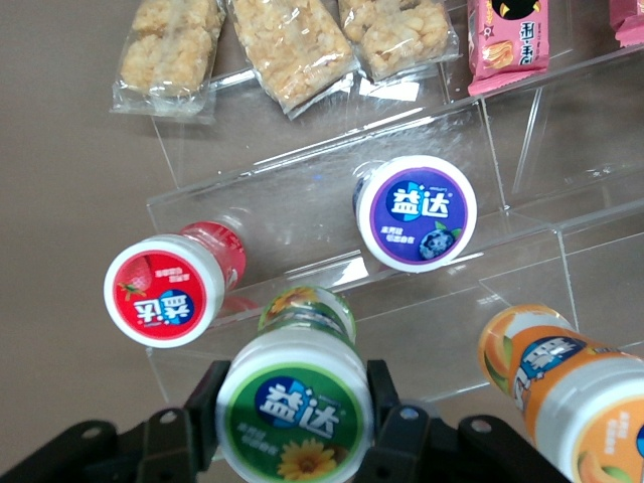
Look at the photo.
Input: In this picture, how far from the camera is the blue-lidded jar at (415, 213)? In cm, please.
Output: 17.7 cm
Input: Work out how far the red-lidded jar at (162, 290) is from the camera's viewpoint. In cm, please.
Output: 18.4 cm
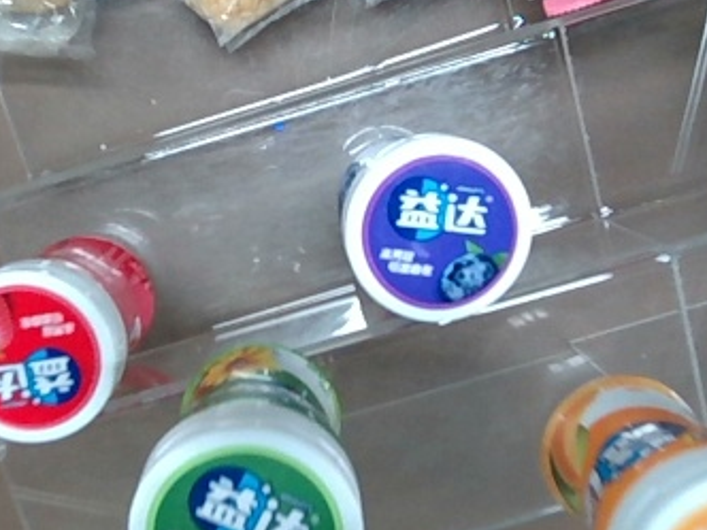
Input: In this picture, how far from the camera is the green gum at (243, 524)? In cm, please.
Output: 18.4 cm
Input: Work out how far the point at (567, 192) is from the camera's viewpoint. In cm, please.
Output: 40.8 cm
